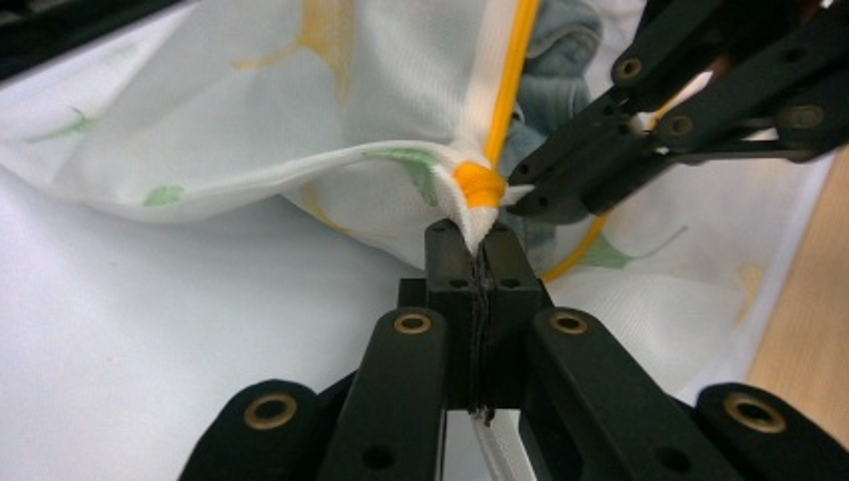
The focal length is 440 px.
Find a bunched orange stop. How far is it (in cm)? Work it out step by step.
Location: (479, 185)
Edges: (457, 184), (503, 184)
Span in the image = 503 - 457 = 46 px
Physical span ~ 1.2 cm
Distance = focal length * physical span / span in the image = 440 * 1.2 / 46 = 11.5 cm
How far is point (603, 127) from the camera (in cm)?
11.8
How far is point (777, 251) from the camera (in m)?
0.24
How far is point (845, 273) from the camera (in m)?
0.24
